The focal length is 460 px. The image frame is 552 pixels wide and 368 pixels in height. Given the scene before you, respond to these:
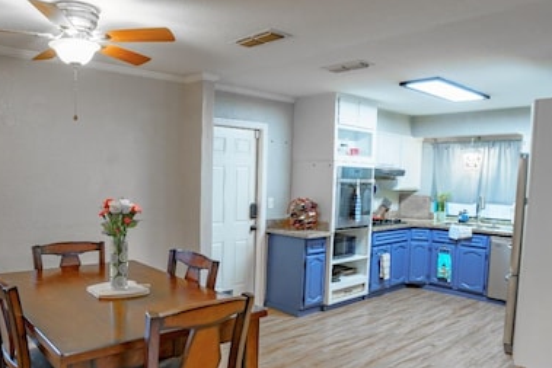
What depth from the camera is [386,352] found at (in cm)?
393

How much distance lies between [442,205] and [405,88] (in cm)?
249

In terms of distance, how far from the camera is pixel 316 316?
4871mm

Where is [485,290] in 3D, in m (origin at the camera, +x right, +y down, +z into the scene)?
(2.48, 1.28, 5.65)

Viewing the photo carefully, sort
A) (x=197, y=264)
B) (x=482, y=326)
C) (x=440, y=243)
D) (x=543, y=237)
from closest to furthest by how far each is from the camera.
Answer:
(x=197, y=264) → (x=543, y=237) → (x=482, y=326) → (x=440, y=243)

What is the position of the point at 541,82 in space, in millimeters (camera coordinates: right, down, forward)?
(2361, -899, 4437)

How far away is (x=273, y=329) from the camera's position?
4.42 m

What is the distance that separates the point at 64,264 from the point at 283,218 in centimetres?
302

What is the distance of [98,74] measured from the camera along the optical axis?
379 cm

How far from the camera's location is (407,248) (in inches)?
243

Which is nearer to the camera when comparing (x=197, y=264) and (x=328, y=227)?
(x=197, y=264)

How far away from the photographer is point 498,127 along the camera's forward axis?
606 cm

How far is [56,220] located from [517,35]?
3522 mm

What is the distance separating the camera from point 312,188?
5348 mm

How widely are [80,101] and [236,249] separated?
2.23 meters

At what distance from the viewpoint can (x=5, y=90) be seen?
10.8 feet

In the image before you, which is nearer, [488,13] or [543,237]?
[488,13]

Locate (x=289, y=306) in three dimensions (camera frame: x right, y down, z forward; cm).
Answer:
(13, 133, 493)

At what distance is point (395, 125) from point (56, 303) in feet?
17.7

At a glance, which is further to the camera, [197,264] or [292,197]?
[292,197]

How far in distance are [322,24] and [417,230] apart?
4059 millimetres

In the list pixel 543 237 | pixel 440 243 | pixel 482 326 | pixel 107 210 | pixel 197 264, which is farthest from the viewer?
pixel 440 243

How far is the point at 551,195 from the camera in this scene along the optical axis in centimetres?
343
